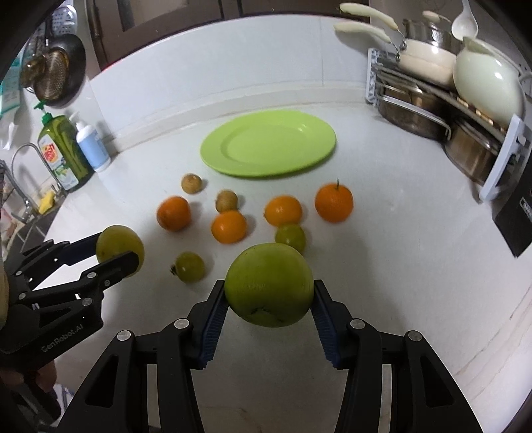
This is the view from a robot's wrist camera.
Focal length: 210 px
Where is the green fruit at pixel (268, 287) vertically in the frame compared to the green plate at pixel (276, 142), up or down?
down
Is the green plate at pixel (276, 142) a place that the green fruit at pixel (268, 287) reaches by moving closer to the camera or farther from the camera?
farther
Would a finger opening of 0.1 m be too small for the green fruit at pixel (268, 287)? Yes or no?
no
